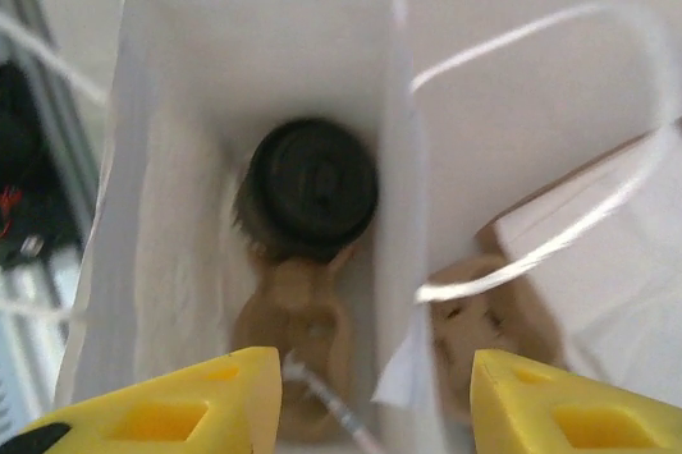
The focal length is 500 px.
### How far is the napkin box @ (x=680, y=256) from my fingertips?
A. 67 centimeters
B. 40 centimeters
C. 24 centimeters
B. 40 centimeters

### How far left or right of the fingertips is the black-lidded cup?
A. right by 4 centimeters
B. left by 4 centimeters
B. left by 4 centimeters

### From the tips of the fingers, how far forward along the approach axis is the black-lidded cup?
A. 21 centimeters
B. 30 centimeters
A. 21 centimeters

